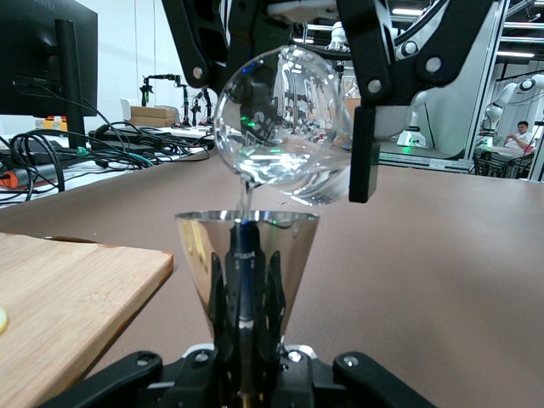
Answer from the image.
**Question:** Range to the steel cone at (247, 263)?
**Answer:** 9.5 centimetres.

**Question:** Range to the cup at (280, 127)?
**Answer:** 15.0 centimetres.

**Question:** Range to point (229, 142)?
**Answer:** 15.6 centimetres.

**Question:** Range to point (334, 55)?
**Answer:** 23.7 centimetres.

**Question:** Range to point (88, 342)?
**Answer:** 19.8 centimetres.

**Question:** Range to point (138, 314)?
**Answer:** 25.1 centimetres.

